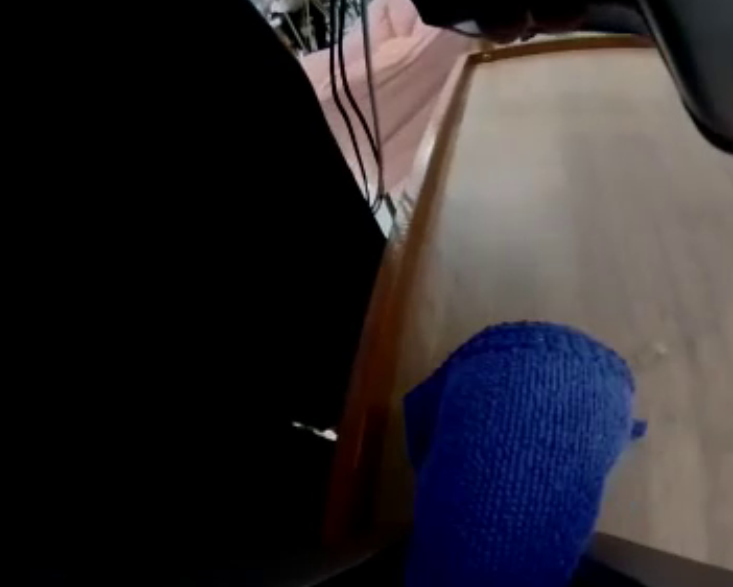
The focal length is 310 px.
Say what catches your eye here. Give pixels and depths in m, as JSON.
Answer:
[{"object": "blue knitted cloth", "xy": [510, 462], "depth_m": 0.052}]

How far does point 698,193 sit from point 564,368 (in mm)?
167

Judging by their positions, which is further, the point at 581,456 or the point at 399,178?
the point at 399,178

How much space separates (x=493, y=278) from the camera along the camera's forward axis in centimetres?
14.9

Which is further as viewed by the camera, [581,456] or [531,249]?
[531,249]

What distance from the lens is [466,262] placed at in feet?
0.536

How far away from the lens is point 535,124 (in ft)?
0.704

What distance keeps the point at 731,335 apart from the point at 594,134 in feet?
0.554

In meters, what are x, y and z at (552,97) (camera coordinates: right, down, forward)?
(0.144, -0.180, 0.231)

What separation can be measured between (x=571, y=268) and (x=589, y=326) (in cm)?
3.4

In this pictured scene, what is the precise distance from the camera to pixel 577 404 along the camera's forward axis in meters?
0.051

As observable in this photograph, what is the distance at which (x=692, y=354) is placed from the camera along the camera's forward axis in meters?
0.078

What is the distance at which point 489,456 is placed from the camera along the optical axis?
5.4cm

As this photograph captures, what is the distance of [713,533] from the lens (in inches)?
1.59

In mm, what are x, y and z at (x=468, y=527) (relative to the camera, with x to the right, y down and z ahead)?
(18, 47, 50)

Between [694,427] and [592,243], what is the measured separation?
99 mm

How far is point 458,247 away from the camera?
173 mm
